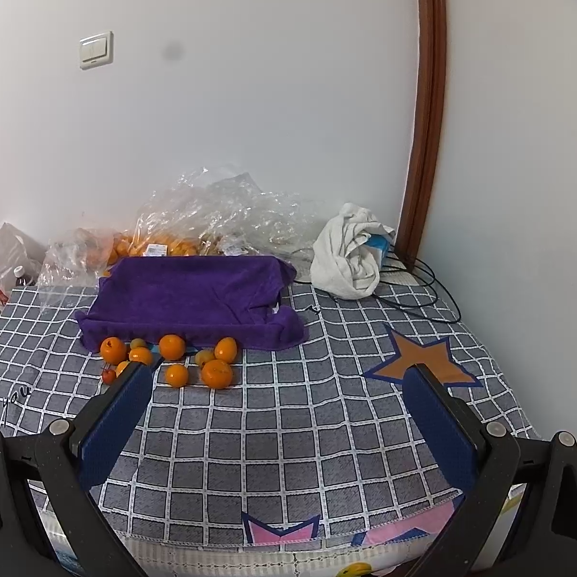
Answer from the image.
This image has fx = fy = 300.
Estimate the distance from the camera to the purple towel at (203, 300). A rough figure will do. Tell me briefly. 21 inches, roughly.
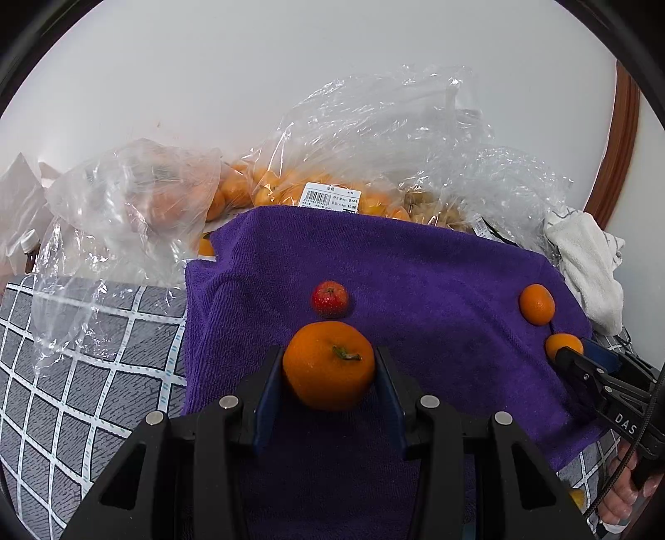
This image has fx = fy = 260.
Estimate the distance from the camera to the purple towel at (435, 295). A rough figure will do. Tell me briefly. 8 inches, roughly.
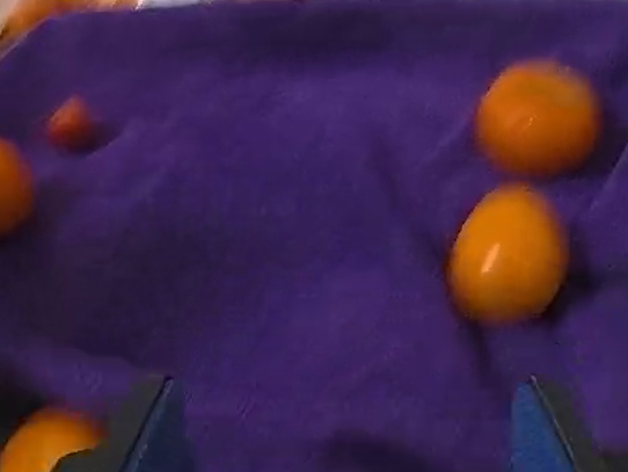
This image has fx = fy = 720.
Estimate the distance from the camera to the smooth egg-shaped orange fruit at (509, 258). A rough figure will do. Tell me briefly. 7 inches, roughly.
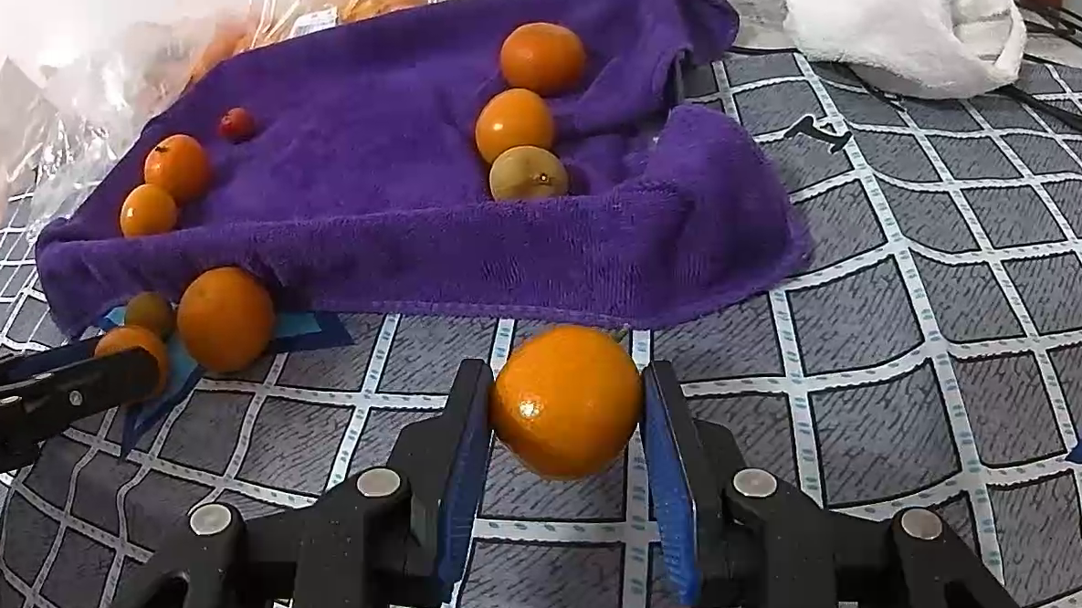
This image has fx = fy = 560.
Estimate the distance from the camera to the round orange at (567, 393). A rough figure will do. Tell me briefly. 4 inches, roughly.
